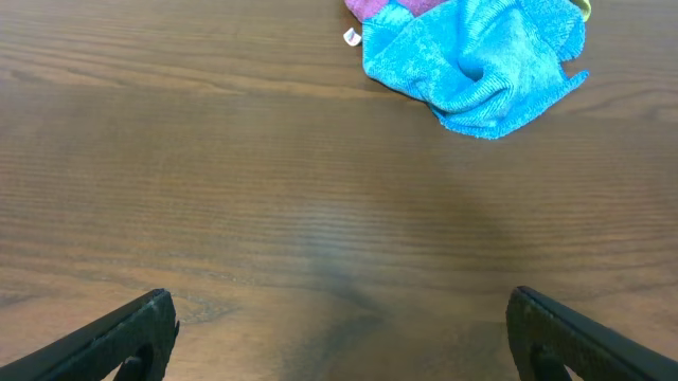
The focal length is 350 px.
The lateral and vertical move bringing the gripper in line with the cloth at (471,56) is 10cm right and 5cm up.
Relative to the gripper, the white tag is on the right.
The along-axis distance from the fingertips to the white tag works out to 31cm.
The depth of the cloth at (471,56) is 26cm.
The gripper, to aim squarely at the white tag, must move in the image up.
